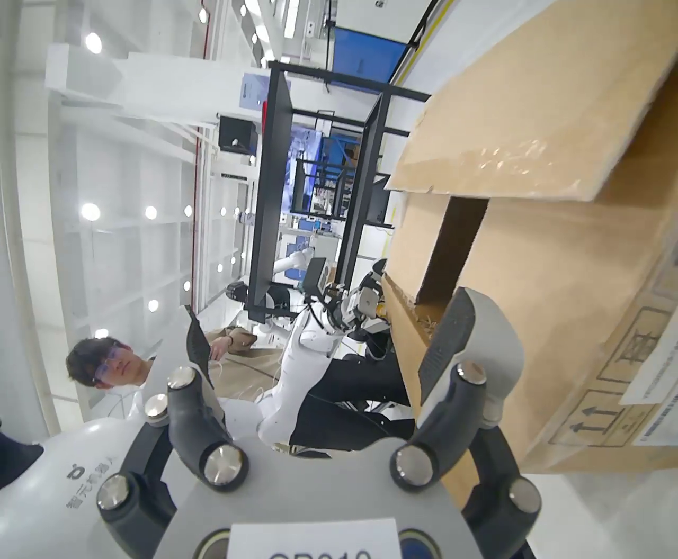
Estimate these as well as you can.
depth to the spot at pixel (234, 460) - 6 cm
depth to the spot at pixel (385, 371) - 95 cm
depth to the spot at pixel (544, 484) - 24 cm
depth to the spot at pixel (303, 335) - 58 cm
